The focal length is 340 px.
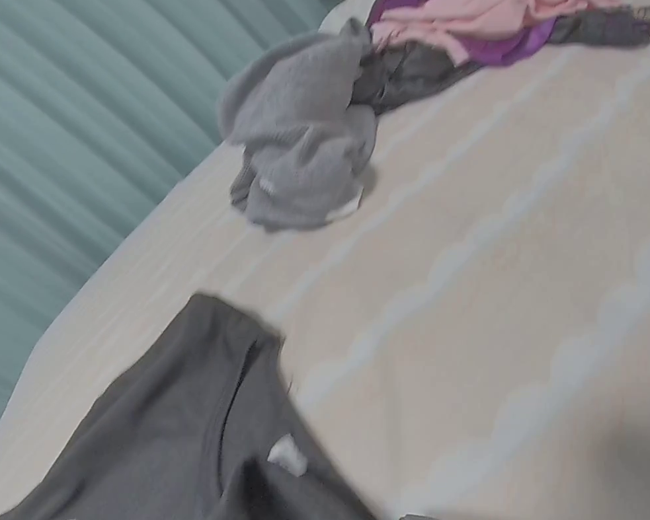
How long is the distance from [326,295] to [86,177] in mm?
1457

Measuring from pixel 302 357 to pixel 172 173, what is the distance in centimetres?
140.3

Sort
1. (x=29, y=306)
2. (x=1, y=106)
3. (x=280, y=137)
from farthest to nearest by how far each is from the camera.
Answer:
(x=29, y=306) → (x=1, y=106) → (x=280, y=137)

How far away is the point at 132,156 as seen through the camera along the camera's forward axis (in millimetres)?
1280

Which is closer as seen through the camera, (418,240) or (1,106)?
(418,240)

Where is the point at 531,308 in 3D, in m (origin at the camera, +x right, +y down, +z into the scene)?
(0.085, 0.015, 0.135)

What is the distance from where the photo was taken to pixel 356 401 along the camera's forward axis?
0.469 ft

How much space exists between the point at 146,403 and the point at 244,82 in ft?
1.012

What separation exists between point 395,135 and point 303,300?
0.197 meters

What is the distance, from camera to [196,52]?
1241 mm

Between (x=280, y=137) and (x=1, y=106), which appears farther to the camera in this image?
(x=1, y=106)

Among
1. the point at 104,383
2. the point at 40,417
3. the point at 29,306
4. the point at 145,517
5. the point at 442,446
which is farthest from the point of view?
the point at 29,306

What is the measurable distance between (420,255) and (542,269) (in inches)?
2.53

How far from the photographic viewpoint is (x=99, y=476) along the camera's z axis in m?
0.182

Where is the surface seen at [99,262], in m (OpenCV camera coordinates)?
(-1.014, -0.036, 1.365)

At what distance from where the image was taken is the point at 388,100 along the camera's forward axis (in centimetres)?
37.5

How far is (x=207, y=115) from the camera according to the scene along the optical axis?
4.393ft

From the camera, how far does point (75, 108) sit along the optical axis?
1118 mm

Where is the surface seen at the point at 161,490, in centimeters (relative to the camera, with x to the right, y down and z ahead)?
(-9.1, 13.1, 15.1)

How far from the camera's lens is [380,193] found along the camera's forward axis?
0.264m

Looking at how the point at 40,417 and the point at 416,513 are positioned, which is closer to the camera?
the point at 416,513

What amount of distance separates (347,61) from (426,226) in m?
0.230

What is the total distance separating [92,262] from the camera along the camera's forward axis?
1.353 meters
